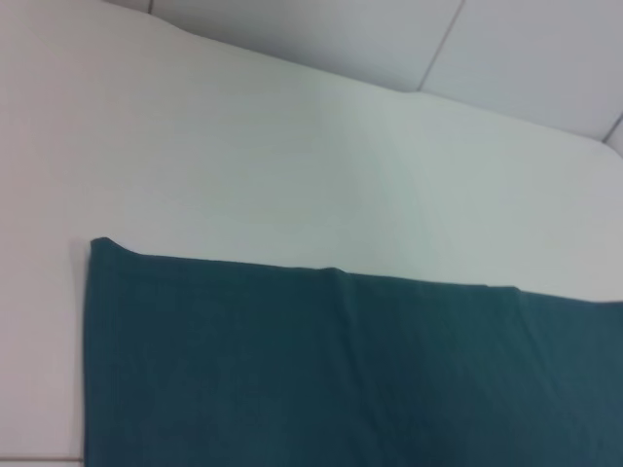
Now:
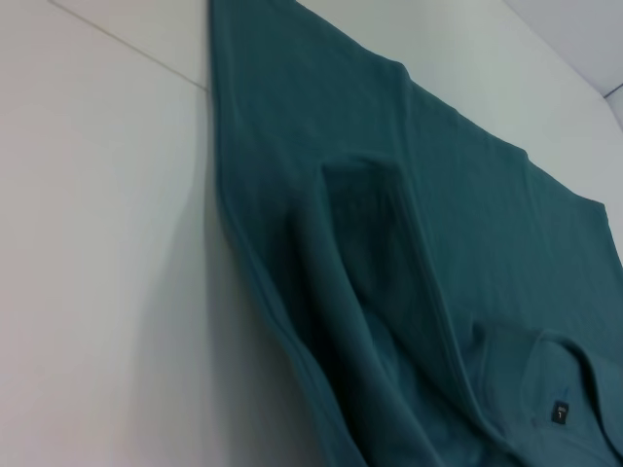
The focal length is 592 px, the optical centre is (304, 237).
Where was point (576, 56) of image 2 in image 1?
[555, 116]
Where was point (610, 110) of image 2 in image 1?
[615, 152]
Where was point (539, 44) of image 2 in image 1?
[509, 122]
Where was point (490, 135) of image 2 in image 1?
[465, 285]
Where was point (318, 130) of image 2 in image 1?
[233, 423]
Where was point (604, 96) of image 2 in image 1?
[603, 141]
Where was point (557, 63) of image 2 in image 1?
[535, 133]
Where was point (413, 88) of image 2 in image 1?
[352, 281]
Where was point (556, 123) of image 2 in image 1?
[549, 212]
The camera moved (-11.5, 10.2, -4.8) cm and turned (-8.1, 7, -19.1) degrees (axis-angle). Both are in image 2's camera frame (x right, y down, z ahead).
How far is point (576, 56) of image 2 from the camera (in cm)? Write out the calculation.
Match in image 1: (555, 116)
Lens distortion: small
Corrected for the turn = (555, 116) rotated by (8.1, -7, 19.1) degrees = (519, 112)
Parallax in x = 519 - 576 = -57 px
Pixels from centre = 519 - 304 = 215 px
Depth = (focal length * move right - pixels from centre * move ahead) / parallax = (592 * (-11.5) - 215 * (-4.8)) / (-57) = (-6808 - (-1032)) / (-57) = -5776 / (-57) = 101.3 cm
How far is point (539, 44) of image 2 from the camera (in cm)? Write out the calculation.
Match in image 1: (509, 122)
Lens distortion: small
Corrected for the turn = (509, 122) rotated by (8.1, -7, 19.1) degrees = (476, 102)
Parallax in x = 476 - 539 = -63 px
Pixels from centre = 476 - 304 = 172 px
Depth = (focal length * move right - pixels from centre * move ahead) / parallax = (592 * (-11.5) - 172 * (-4.8)) / (-63) = (-6808 - (-825.6)) / (-63) = -5982.4 / (-63) = 95.0 cm
